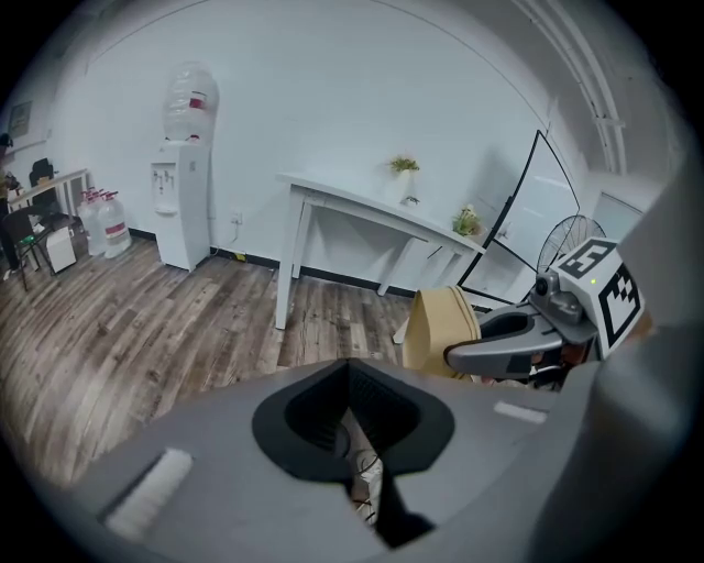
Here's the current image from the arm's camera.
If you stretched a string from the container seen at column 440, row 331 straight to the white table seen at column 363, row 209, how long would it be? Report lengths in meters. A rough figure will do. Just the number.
0.49
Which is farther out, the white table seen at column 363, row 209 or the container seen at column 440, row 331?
white table
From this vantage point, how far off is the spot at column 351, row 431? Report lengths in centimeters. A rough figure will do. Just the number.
55
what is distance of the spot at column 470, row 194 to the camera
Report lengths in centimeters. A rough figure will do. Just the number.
106
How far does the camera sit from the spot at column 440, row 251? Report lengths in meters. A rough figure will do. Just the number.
1.34
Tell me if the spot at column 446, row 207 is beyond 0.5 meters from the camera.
yes
